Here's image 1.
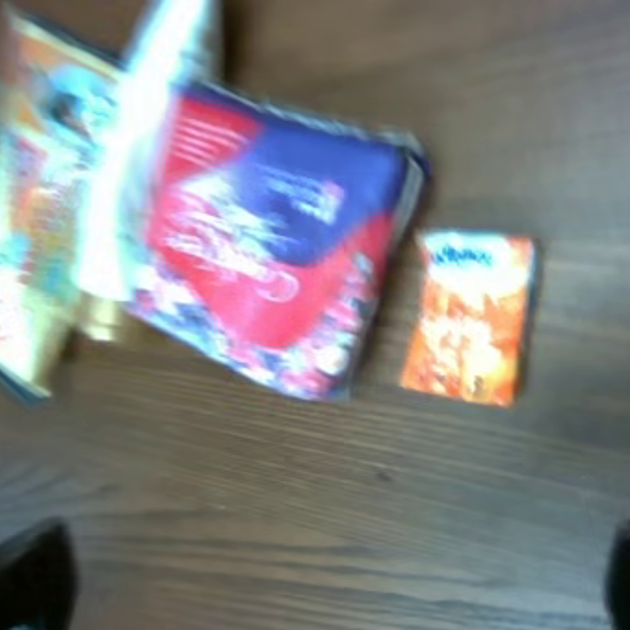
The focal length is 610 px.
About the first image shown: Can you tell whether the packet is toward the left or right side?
right
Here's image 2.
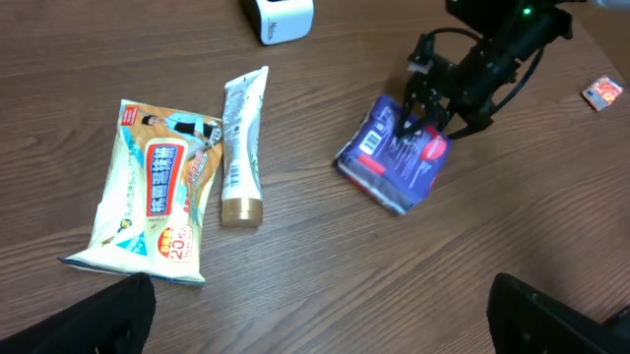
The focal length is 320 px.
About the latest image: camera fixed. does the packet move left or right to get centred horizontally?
right
